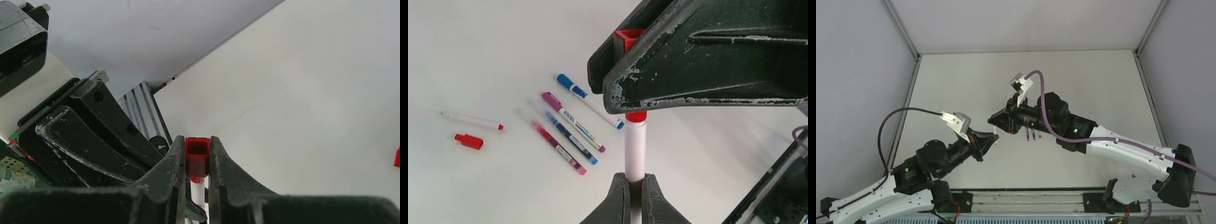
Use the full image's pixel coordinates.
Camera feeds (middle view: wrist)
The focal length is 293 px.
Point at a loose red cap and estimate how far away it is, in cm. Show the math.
Location: (469, 142)
Endpoints: (454, 137), (483, 145)
Apparent size = sqrt((483 - 454)**2 + (145 - 137)**2) = 30 px
Physical size ~ 3.9 cm
Depth = focal length * physical size / apparent size = 293 * 3.9 / 30 = 38.1 cm
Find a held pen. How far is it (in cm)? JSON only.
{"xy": [636, 152], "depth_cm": 12.2}
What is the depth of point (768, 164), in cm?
57.3
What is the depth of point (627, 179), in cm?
12.9
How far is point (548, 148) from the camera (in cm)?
43.7
